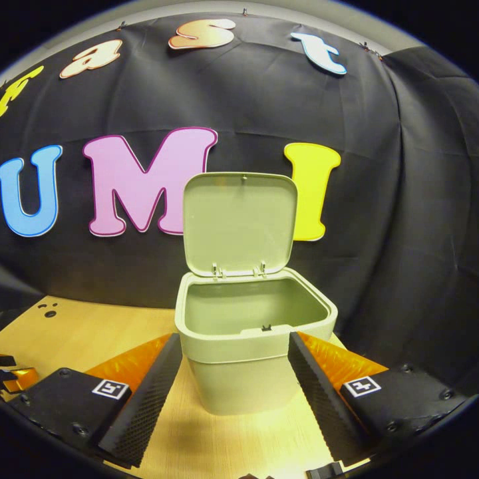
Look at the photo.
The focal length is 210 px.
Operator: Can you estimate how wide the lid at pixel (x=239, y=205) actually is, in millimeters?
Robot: 190 mm
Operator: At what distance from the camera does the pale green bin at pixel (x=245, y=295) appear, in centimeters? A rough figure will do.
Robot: 42 cm
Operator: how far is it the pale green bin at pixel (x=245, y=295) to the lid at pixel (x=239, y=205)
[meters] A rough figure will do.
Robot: 0.20 m
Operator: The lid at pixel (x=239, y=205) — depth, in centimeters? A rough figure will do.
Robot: 34 cm
